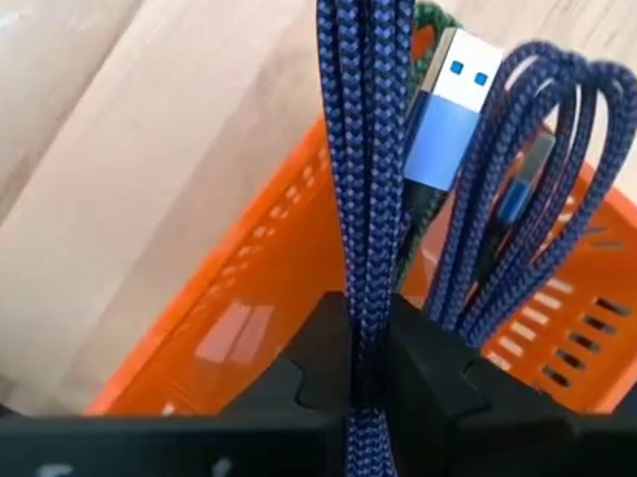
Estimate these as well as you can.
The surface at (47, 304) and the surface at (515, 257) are 159 millimetres apart.
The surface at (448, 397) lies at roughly 64 millimetres from the camera.
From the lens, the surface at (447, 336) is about 83 millimetres away.
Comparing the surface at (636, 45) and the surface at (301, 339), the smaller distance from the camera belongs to the surface at (301, 339).
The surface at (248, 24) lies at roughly 176 millimetres from the camera.
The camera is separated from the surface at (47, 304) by 182 millimetres.
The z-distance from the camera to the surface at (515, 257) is 120 millimetres.
